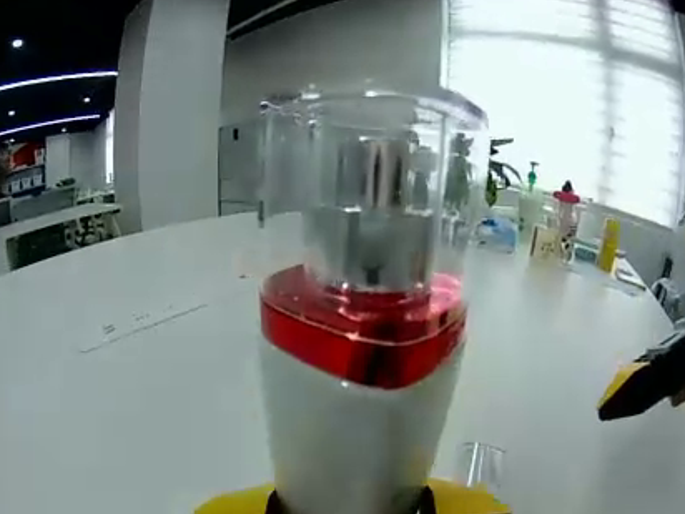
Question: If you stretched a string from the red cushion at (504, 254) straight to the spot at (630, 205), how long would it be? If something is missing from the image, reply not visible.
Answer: not visible

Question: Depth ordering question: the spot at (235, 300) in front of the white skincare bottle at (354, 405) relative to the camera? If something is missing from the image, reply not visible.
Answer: No

